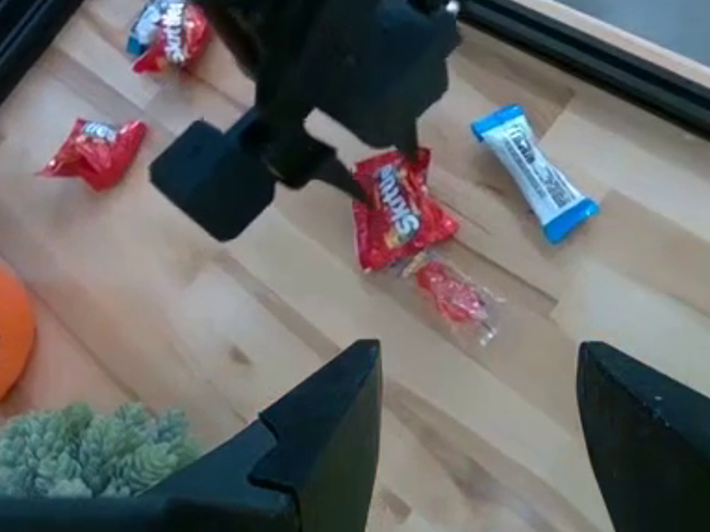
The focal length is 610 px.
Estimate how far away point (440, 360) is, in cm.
36.0
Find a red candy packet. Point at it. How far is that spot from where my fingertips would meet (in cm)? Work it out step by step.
Where the fingertips would meet: at (496, 375), depth ≈ 10.9 cm
Red candy packet: at (97, 152), depth ≈ 46.0 cm
Forward = object depth − fingertip depth = 46.0 − 10.9 = 35.1 cm
Right of the fingertips ≈ -27.2 cm
Down from the fingertips ≈ -11.0 cm
Distance = √(forward² + right² + down²) = √(35.1² + (-27.2)² + (-11.0)²) = 45.7 cm
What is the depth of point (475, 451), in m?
0.339
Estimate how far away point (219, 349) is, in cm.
40.7
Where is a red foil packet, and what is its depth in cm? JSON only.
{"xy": [184, 28], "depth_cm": 46.6}
